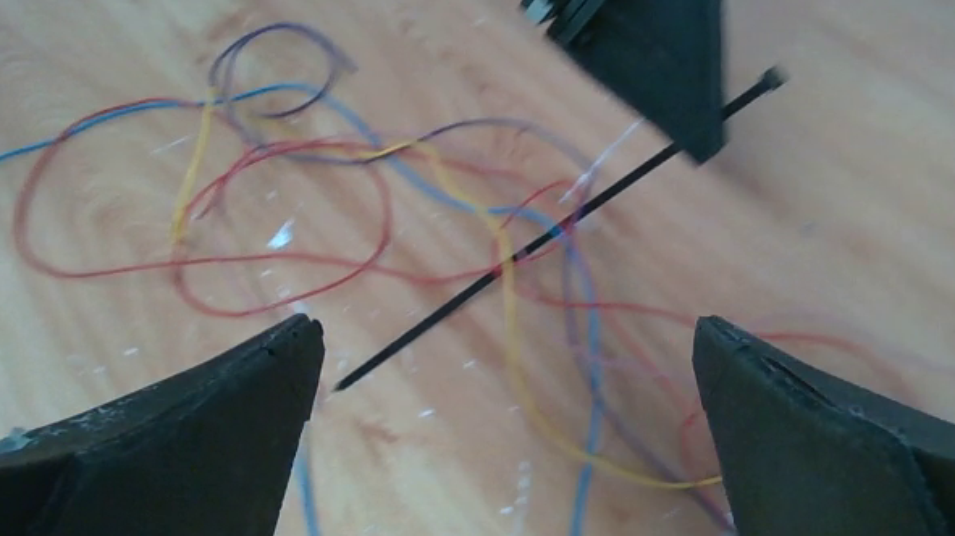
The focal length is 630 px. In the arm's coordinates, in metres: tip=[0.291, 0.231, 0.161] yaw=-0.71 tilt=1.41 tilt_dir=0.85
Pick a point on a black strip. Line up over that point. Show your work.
Black strip: at (404, 341)
Where the gripper would land: (475, 465)
Gap right in the image ≈ -0.035 m
Gap up in the image ≈ 0.057 m
Image right, in the arm's axes = (cos(yaw), sin(yaw)) = (cos(-0.71), sin(-0.71)) = (0.758, -0.652)
Image up, in the arm's axes = (-sin(yaw), cos(yaw)) = (0.652, 0.758)
Move = gap right × image right + gap up × image up = -0.035 × (0.758, -0.652) + 0.057 × (0.652, 0.758) = (0.011, 0.066) m
Goal = tip + move = (0.291, 0.231) + (0.011, 0.066) = (0.302, 0.297) m
Length of the move = √(0.011² + 0.066²) = 0.067 m
Lined up already (within 0.02 m)? 0.067 ≥ 0.02, so no
